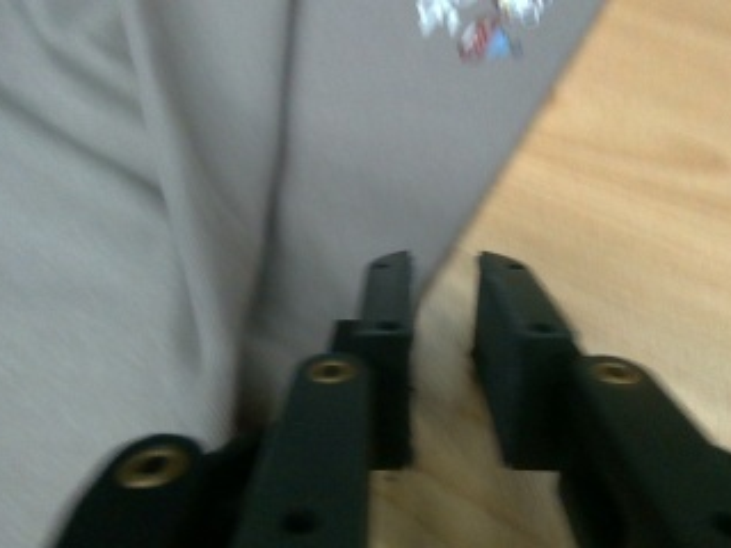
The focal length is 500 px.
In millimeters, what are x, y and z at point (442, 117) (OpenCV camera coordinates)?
(21, -42, 134)

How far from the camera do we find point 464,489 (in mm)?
103

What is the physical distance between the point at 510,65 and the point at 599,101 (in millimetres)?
29

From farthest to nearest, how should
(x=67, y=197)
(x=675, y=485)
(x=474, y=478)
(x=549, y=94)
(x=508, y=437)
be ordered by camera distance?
(x=549, y=94) → (x=67, y=197) → (x=474, y=478) → (x=508, y=437) → (x=675, y=485)

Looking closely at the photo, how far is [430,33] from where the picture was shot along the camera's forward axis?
15.6 centimetres

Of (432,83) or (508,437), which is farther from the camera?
(432,83)

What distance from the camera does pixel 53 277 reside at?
11.2 cm

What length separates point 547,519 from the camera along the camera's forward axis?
100 millimetres

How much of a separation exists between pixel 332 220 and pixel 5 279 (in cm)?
7.2

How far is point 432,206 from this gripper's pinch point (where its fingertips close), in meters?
0.02

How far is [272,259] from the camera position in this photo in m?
0.11

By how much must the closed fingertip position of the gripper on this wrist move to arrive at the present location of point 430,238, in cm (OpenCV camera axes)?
(-0.1, -1.4, -0.2)

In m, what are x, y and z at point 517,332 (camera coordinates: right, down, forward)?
(0.023, 0.009, 0.073)

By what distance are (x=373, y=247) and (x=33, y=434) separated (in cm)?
7.4

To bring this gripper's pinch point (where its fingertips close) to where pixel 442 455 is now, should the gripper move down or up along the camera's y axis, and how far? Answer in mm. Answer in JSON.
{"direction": "down", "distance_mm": 33}

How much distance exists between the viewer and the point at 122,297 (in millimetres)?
107

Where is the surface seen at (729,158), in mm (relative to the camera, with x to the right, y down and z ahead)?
(104, -33, 135)

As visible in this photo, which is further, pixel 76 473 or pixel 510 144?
pixel 510 144

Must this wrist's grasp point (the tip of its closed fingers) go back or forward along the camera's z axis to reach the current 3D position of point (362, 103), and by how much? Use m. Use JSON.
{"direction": "forward", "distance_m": 0.025}

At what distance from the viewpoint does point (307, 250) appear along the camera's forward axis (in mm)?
109

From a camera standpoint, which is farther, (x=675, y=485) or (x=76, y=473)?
(x=76, y=473)

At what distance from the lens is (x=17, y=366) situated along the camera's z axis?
0.330 feet

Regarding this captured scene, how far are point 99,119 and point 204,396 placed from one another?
0.09m

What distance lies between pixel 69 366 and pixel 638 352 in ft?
0.40

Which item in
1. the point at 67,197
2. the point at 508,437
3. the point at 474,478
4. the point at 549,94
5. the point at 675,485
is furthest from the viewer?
the point at 549,94

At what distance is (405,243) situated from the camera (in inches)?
4.27

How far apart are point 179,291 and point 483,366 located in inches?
2.55
